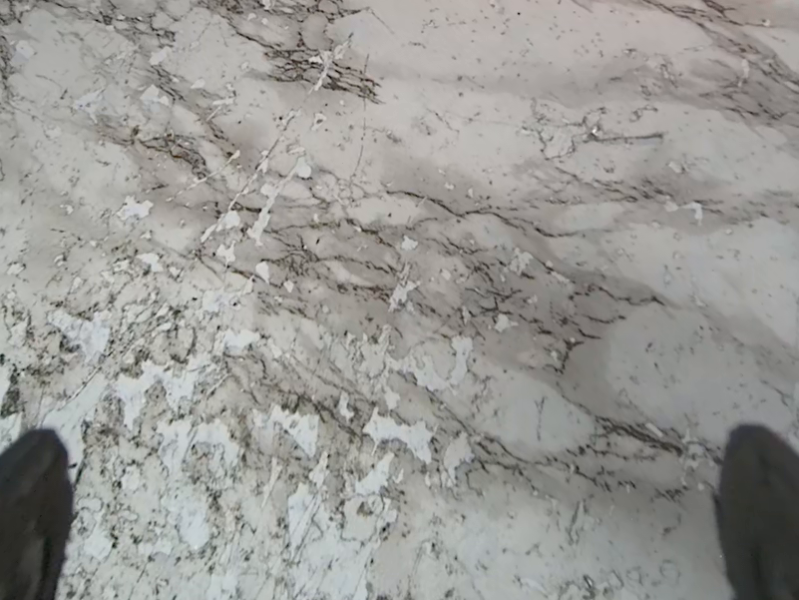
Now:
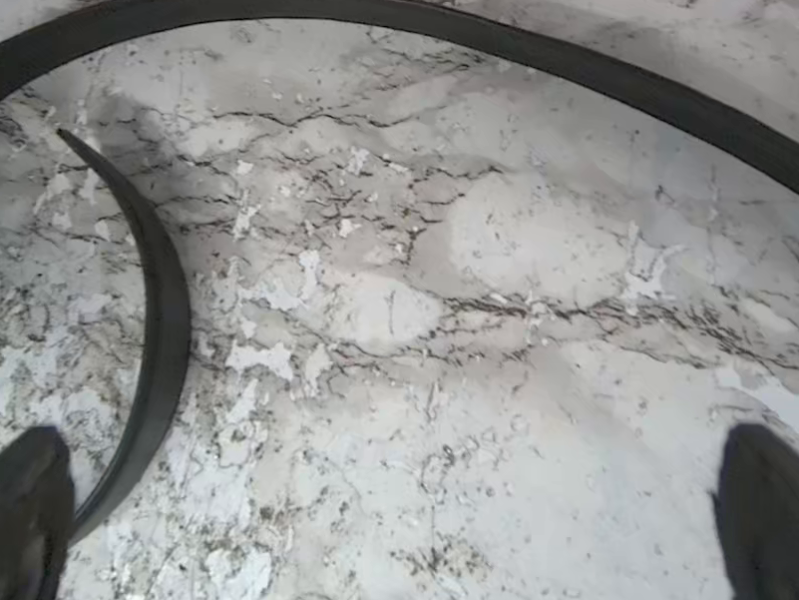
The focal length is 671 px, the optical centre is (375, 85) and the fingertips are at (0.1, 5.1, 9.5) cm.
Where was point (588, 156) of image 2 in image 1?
[753, 309]
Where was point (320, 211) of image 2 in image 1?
[478, 301]
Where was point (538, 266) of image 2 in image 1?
[697, 405]
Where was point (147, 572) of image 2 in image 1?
out of view
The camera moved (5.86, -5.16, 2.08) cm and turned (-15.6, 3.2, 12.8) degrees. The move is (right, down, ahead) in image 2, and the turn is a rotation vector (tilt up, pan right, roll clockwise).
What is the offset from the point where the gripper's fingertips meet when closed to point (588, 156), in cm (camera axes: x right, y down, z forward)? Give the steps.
Match in image 1: (753, 309)
Lens distortion: small
Corrected for the turn = (753, 309) rotated by (15.6, -3.2, -12.8) degrees = (711, 38)
Disparity in x = 711 - 588 = 123 px
Pixels from centre = 711 - 375 = 336 px
Depth = (focal length · move right - pixels from centre · move ahead) / disparity = (671 · 5.86 - 336 · 2.08) / 123 = (3932.06 - 698.88) / 123 = 3233.18 / 123 = 26.3 cm
Right of the camera ≈ 8.4 cm
Down from the camera ≈ 2.6 cm
Offset = (right, down, depth) - fingertips = (8.4, 2.6, 26.3) - (0.1, 5.1, 9.5) = (8.3, -2.5, 16.8) cm
Between the fingers? no
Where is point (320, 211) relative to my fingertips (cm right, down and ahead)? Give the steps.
Match in image 1: (478, 301)
Lens distortion: small
Corrected for the turn = (478, 301) rotated by (15.6, -3.2, -12.8) degrees = (460, 89)
Disparity in x = 460 - 320 = 140 px
Pixels from centre = 460 - 375 = 85 px
Depth = (focal length · move right - pixels from centre · move ahead) / disparity = (671 · 5.86 - 85 · 2.08) / 140 = (3932.06 - 176.8) / 140 = 3755.26 / 140 = 26.8 cm
Right of the camera ≈ -2.2 cm
Down from the camera ≈ 4.7 cm
Offset = (right, down, depth) - fingertips = (-2.2, 4.7, 26.8) - (0.1, 5.1, 9.5) = (-2.3, -0.4, 17.3) cm
Between the fingers? no
